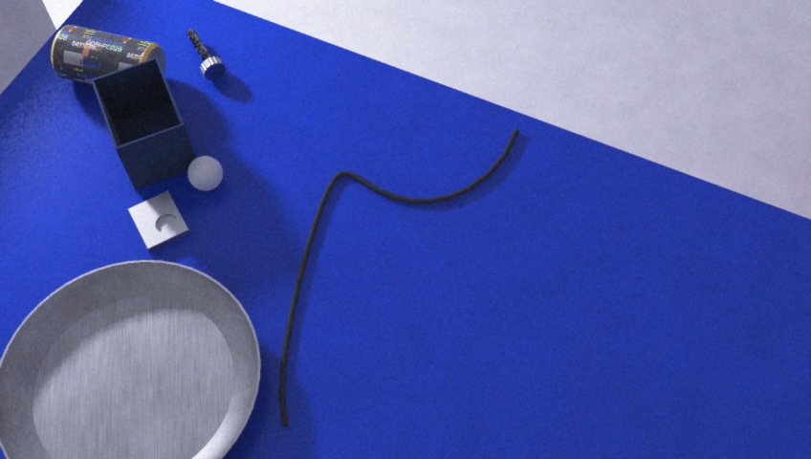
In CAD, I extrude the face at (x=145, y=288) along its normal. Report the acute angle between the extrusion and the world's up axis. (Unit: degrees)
Around 34 degrees
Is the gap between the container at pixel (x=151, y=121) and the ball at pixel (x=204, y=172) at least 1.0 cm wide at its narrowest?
No
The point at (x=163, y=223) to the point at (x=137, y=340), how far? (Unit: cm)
Around 14.6 cm
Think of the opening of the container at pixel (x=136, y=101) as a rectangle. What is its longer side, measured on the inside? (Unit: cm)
Around 10.3 cm
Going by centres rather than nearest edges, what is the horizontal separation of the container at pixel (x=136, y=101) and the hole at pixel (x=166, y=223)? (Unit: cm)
Around 12.1 cm
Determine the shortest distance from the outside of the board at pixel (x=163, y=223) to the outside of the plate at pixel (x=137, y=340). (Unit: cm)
Around 3.3 cm
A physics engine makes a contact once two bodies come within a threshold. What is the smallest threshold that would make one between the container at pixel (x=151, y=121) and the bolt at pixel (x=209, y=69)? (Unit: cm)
Around 4.7 cm
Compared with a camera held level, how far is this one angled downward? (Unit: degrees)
Around 59 degrees
